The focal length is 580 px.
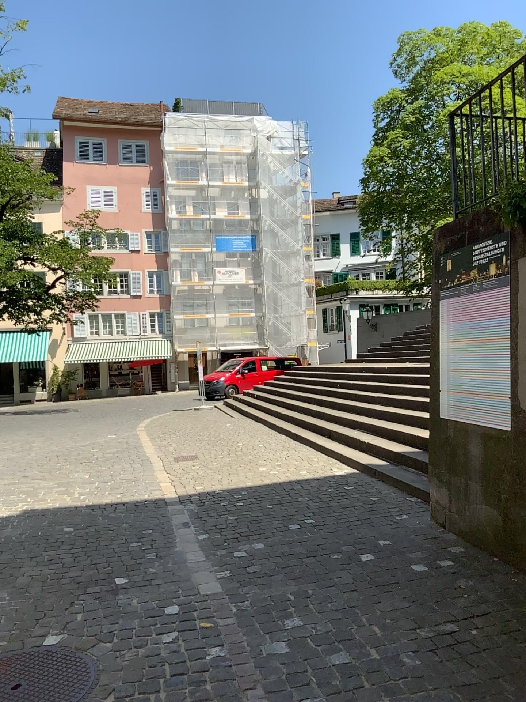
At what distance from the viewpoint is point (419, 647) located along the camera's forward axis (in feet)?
9.14

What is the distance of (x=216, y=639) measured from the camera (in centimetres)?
299

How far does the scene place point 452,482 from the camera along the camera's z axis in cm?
447

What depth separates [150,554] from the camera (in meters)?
4.33

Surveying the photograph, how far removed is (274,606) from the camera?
3336mm

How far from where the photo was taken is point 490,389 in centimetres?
398

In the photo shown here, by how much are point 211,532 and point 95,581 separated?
3.78 feet

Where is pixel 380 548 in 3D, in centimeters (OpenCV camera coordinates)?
(83, 142, 415)

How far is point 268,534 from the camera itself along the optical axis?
4625 mm

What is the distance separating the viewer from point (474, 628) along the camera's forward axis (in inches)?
116

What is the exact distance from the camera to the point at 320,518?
196 inches

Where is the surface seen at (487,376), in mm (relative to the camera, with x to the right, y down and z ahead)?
(1531, 183, 4004)

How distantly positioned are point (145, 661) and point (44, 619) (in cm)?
85

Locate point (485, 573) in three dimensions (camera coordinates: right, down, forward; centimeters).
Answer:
(135, 137, 358)
